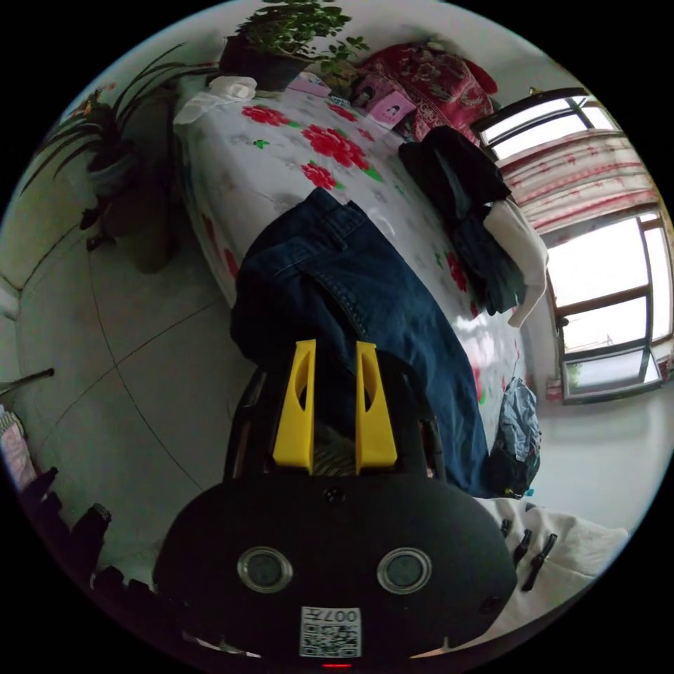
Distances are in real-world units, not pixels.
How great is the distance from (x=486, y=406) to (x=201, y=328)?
129.0cm

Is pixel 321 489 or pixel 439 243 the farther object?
pixel 439 243

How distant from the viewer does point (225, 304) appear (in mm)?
884

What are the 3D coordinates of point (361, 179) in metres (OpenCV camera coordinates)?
(0.052, -0.399, 0.381)

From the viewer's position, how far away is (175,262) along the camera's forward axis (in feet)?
2.47

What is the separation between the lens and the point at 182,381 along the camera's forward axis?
737 mm

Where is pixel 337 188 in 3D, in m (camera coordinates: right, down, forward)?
(-0.006, -0.313, 0.327)

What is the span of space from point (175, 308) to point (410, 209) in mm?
1063

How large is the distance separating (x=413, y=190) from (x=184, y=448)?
4.768ft

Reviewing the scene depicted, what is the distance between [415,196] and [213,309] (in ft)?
3.28

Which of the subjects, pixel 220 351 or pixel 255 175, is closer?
pixel 255 175

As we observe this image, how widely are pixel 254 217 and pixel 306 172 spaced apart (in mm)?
162

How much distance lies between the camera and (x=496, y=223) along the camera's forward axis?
0.43 metres

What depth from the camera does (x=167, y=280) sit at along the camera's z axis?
729 mm

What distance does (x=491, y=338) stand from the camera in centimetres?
74.1

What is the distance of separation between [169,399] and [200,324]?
392 millimetres

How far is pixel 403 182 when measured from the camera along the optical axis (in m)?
0.51

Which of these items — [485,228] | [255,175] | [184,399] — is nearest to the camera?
[255,175]

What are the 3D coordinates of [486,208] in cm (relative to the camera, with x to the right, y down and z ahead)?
(52.2, -48.3, 48.5)

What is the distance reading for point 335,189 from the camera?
32.3 centimetres

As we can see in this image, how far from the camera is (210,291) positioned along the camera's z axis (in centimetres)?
85.2

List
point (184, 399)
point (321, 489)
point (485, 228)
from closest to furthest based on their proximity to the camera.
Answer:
1. point (321, 489)
2. point (485, 228)
3. point (184, 399)

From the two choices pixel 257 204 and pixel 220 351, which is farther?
pixel 220 351
